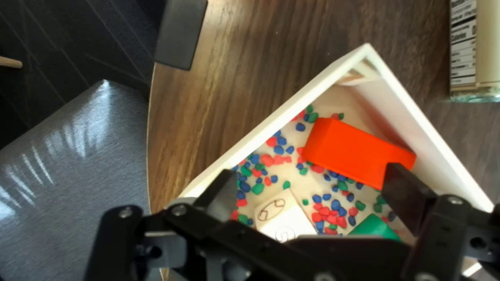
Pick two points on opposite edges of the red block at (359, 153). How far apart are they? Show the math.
Actual size ≈ 3.0 cm
Opposite edges: (348, 177), (369, 133)
Apparent size = sqrt((369 - 348)^2 + (177 - 133)^2) = 49 px
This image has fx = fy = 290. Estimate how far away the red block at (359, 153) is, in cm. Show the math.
Depth = focal length * actual size / apparent size = 290 * 3.0 / 49 = 17.8 cm
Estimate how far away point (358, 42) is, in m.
0.198
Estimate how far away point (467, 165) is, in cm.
20.7
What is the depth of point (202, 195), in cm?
11.7
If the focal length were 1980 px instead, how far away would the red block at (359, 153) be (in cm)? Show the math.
Depth = focal length * actual size / apparent size = 1980 * 3.0 / 49 = 121.2 cm
